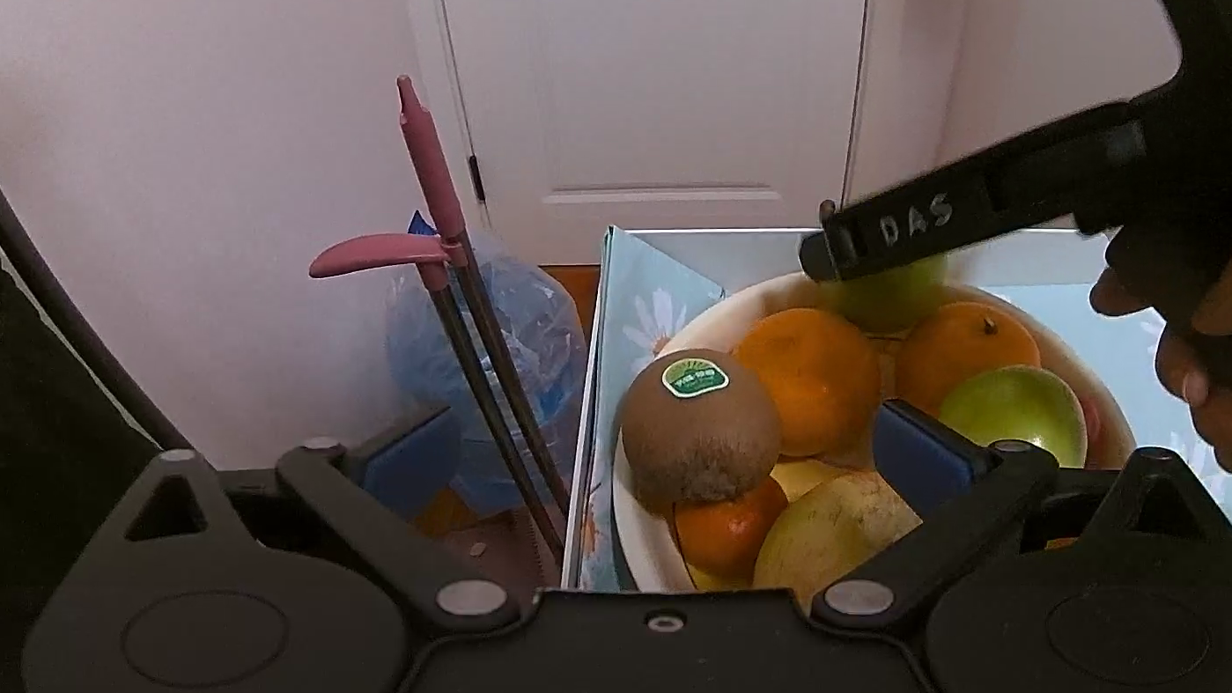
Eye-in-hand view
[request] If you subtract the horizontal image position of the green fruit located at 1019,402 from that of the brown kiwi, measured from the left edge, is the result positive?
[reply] no
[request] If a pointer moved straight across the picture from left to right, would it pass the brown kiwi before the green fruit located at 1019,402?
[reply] yes
